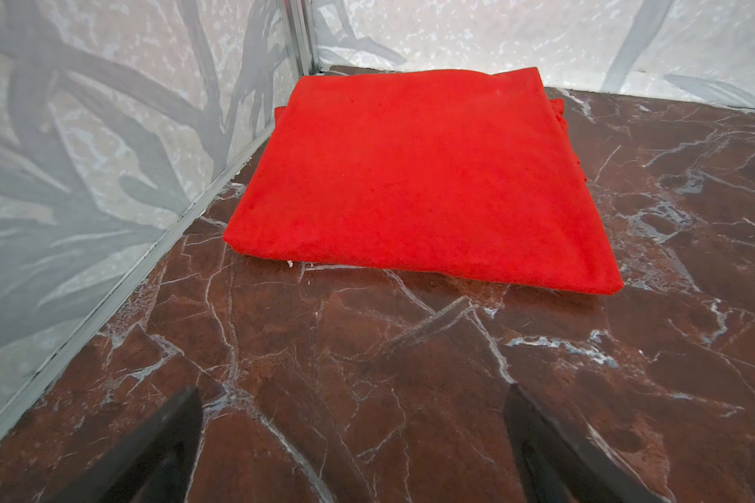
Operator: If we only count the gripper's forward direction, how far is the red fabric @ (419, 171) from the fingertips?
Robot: 17.6 cm
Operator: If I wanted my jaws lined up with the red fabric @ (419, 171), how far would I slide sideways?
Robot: right: 5.6 cm
